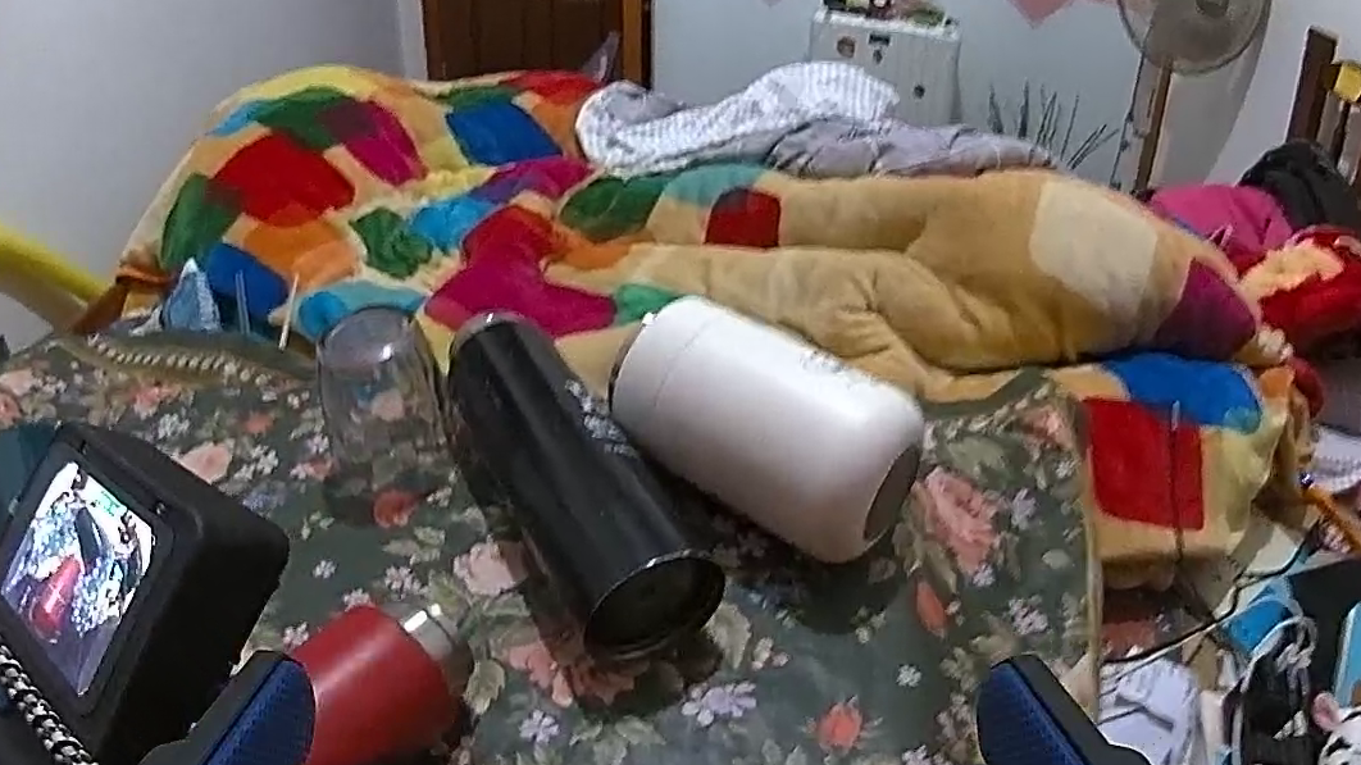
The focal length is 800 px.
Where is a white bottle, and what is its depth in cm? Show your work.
Position in the image: (801, 442)
Edges: (725, 502), (807, 344)
Span in pixels = √((807 − 725)² + (502 − 344)²) = 178 px
Real span ≈ 7.9 cm
Distance = focal length × real span ÷ span in pixels = 800 × 7.9 ÷ 178 = 35.5 cm
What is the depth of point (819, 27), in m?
1.660
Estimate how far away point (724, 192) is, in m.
0.836
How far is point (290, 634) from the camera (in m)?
0.336
